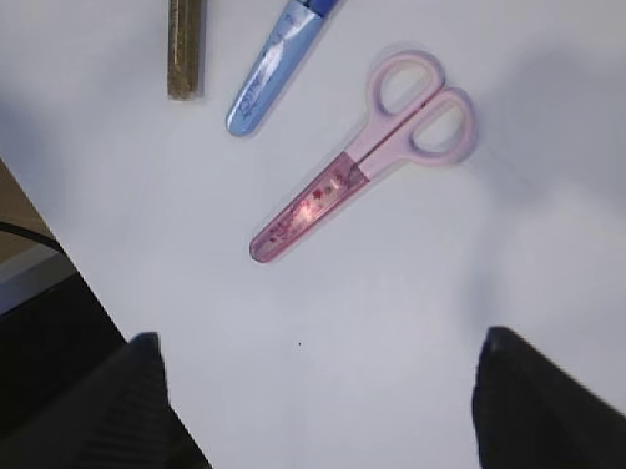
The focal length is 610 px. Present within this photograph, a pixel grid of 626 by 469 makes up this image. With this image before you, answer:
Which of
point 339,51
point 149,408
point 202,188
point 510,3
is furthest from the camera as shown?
point 202,188

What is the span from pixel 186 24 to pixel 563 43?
6.65 inches

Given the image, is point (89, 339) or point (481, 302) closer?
point (481, 302)

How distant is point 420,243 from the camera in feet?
0.898

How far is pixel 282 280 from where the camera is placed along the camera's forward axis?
298mm

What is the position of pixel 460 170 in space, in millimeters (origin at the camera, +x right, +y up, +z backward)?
(64, 28, -265)

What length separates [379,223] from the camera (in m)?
0.279

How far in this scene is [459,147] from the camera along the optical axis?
0.262 metres

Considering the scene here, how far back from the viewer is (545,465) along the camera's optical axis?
0.089m

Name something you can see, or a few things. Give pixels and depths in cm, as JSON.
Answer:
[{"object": "pink scissors", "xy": [383, 149], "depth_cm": 27.3}]

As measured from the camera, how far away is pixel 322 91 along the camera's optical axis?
28.2cm

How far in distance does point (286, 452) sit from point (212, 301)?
0.083 meters

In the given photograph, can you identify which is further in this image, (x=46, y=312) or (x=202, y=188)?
(x=46, y=312)

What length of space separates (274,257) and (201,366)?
0.234 ft

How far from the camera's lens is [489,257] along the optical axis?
0.866ft

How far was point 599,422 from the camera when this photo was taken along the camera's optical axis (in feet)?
0.274

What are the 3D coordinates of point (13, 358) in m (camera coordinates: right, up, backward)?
(-0.273, -0.113, -0.571)

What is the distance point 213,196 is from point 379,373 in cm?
11.8
